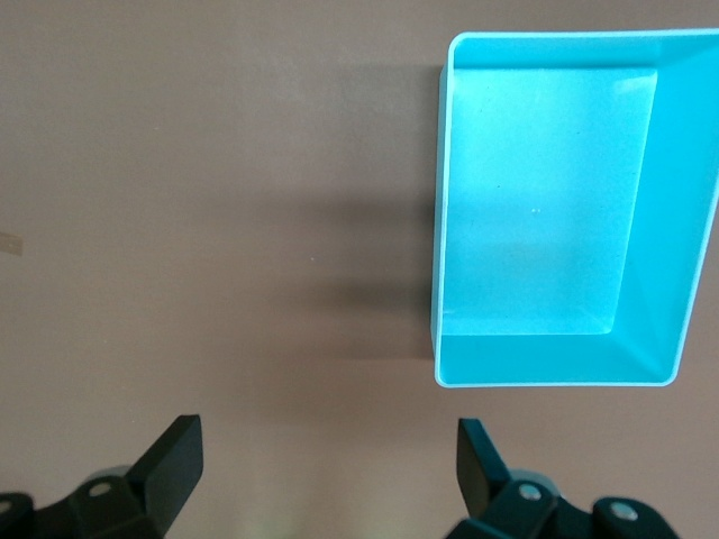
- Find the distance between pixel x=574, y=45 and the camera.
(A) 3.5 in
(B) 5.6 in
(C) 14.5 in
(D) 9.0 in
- (C) 14.5 in
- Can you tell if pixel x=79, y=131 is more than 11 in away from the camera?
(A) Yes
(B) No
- (A) Yes
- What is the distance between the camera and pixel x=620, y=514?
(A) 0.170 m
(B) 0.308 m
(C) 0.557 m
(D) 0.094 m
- (D) 0.094 m
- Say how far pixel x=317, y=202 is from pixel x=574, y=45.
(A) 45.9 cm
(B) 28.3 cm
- (B) 28.3 cm
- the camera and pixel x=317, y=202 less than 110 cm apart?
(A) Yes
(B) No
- (A) Yes
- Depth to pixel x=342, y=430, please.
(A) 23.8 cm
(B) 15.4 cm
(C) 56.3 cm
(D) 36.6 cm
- (C) 56.3 cm
